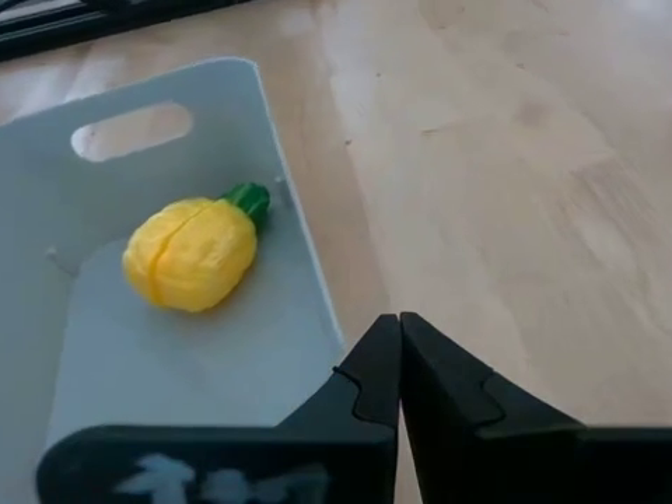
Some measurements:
What's the range from the camera to the spot at (325, 391)? No need to be exact. Answer: About 0.07 m.
What depth would a depth sensor at the camera report for the spot at (409, 332)? No need to be exact. Answer: About 0.09 m.
Please tell me whether the spot at (375, 128) or the spot at (151, 350) is farther from the camera. Answer: The spot at (375, 128).
i need the depth for the spot at (560, 72)
No need to be exact. Answer: About 0.30 m.
What's the z-distance of the spot at (167, 181) from the camera? No need to be exact. Answer: About 0.25 m.
